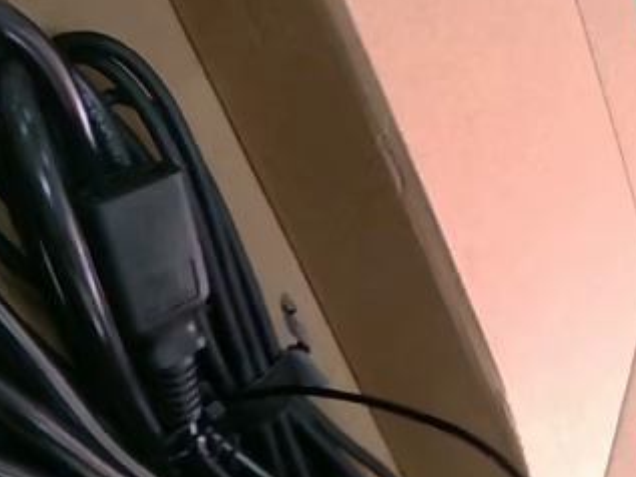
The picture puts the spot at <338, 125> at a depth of 20 centimetres.
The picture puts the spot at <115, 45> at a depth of 17 centimetres.
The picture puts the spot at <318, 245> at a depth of 23 centimetres.
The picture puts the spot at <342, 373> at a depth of 25 centimetres.
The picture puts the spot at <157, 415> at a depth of 14 centimetres.
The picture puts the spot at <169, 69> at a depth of 21 centimetres.
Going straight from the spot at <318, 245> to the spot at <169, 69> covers 6 centimetres.
